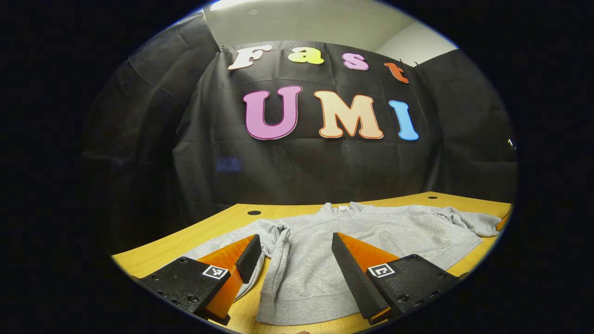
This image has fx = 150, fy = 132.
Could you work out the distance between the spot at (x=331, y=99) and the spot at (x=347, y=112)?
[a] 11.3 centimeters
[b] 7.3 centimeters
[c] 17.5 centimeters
a

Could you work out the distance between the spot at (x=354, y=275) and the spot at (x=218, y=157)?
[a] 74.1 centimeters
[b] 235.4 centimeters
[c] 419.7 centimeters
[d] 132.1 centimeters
a

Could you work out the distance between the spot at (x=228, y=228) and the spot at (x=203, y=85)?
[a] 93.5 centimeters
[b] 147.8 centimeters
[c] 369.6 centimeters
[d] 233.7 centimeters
a

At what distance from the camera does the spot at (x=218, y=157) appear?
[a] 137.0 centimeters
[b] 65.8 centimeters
b

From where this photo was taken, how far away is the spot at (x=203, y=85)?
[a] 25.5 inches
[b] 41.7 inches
a

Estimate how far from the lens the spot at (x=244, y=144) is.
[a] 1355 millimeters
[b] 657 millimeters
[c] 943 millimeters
b

